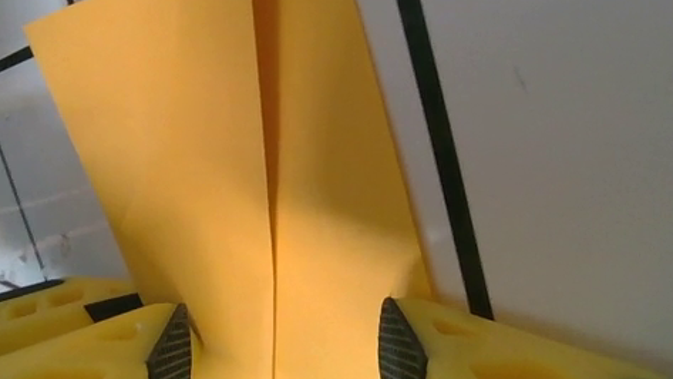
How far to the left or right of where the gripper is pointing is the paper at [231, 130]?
1.1 cm to the left
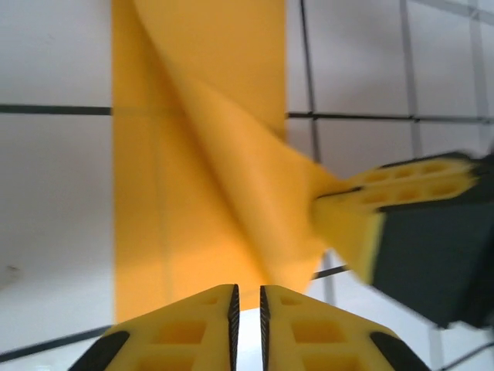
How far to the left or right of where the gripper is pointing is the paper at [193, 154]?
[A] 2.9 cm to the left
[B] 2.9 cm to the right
A
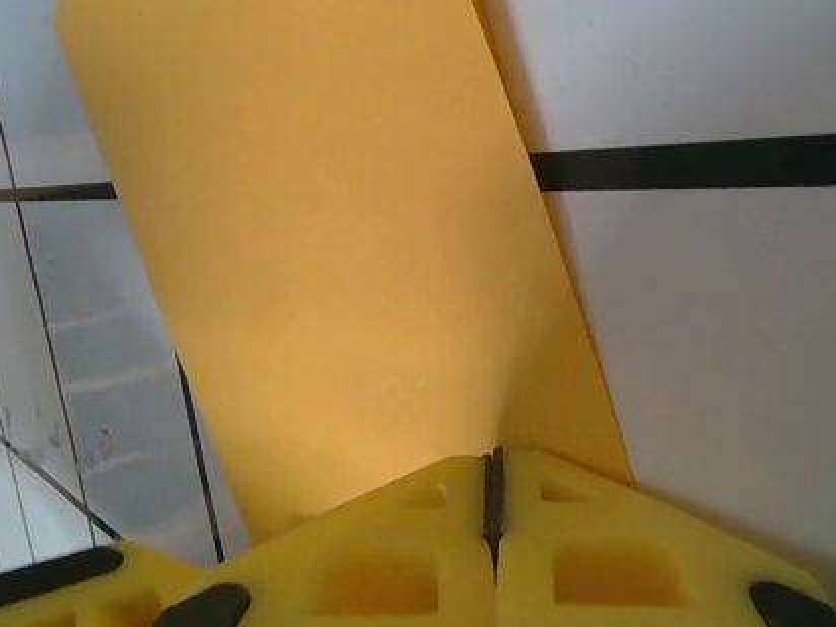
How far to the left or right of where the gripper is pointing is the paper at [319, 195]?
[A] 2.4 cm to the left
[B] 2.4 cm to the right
A
